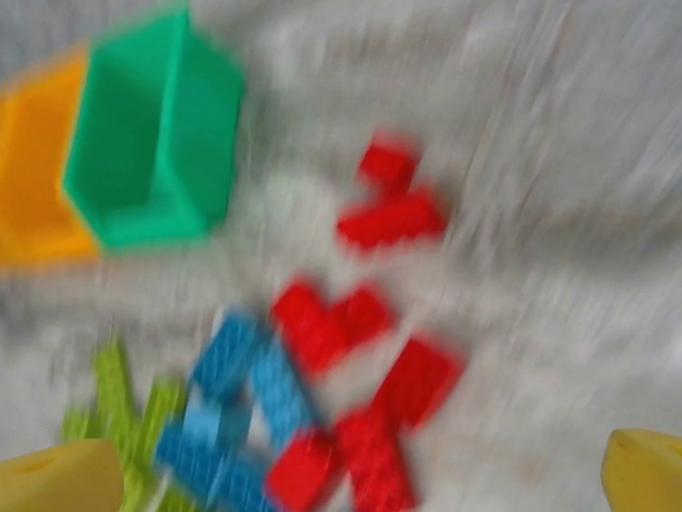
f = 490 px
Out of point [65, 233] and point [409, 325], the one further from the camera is point [65, 233].
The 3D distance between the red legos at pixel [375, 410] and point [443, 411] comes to 1.5 inches.
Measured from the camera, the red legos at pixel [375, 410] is 11.0 inches away.
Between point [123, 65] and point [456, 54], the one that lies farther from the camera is point [123, 65].
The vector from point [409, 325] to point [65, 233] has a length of 13.0 inches.
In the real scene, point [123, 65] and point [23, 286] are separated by 10.8 inches, point to point.
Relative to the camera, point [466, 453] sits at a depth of 10.5 inches.
